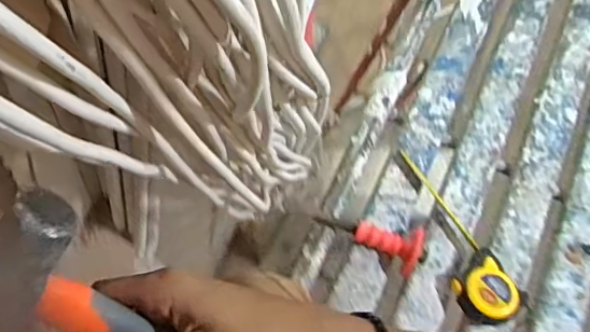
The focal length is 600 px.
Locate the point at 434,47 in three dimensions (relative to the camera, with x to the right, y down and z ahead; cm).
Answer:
(25.3, -22.2, 115.9)

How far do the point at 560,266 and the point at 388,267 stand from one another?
293mm

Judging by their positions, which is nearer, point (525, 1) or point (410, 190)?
point (410, 190)

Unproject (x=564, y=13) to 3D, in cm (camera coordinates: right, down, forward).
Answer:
(52.1, -30.4, 125.9)

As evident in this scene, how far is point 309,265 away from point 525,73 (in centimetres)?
57.1

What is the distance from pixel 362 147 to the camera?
105.7cm

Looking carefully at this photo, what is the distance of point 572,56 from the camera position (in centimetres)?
124.6

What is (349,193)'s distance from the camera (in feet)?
3.353

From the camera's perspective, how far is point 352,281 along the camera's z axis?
0.981 metres

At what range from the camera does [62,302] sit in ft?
1.079

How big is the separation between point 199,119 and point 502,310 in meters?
0.678

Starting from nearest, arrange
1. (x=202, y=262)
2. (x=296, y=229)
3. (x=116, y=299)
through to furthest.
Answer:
(x=116, y=299)
(x=296, y=229)
(x=202, y=262)

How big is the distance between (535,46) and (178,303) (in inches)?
41.89

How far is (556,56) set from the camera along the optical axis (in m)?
1.227

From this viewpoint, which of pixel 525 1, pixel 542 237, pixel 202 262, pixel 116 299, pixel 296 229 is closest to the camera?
pixel 116 299

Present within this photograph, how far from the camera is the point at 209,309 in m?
0.347

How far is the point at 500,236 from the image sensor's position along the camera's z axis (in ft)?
3.520

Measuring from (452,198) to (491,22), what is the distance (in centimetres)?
38.9

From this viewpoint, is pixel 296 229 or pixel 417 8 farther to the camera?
pixel 417 8

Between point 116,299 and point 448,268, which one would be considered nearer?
point 116,299

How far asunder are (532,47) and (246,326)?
104.1 centimetres

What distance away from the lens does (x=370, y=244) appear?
0.981 meters

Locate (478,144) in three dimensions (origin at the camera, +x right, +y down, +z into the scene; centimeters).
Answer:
(31.3, -4.1, 112.0)
